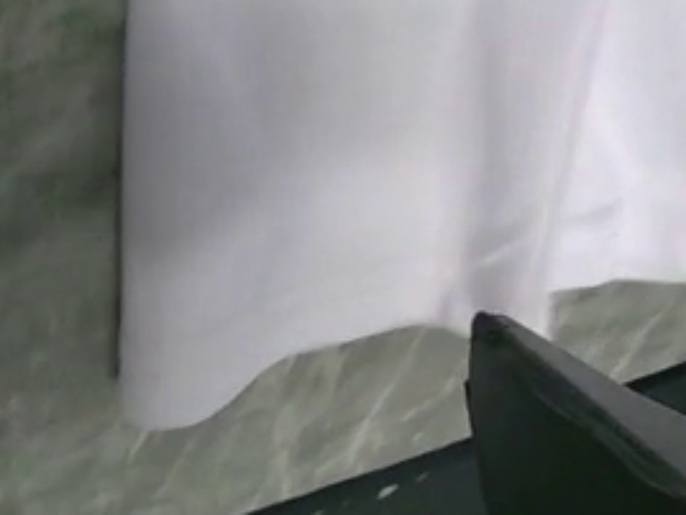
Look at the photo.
(1) How far is pixel x=423, y=183 from me, looking through this camera (m)? Number only.
Solution: 0.239
(2) closer to camera: pixel x=446, y=482 or pixel x=421, y=180?
Solution: pixel x=421, y=180
(3) Depth to pixel x=21, y=354, please. In m, please. Number only.
Solution: 0.189
(4) I need the actual distance from pixel x=446, y=482 to pixel x=421, y=180, not the on-screen one. In m, please. Number only.
Solution: 0.114
(5) Estimate how far from the lens pixel x=272, y=380 is. In m, please. Number only.
Solution: 0.240
(6) Need depth of pixel x=116, y=493 from the camera. In m, please. Number only.
Solution: 0.225
(7) Find the distance between pixel x=26, y=293 and the camera. In m, please. Number only.
Solution: 0.183
(8) How far apart, point to point, are pixel x=272, y=380 and pixel x=116, y=493 (m)? Number only.
Solution: 0.044
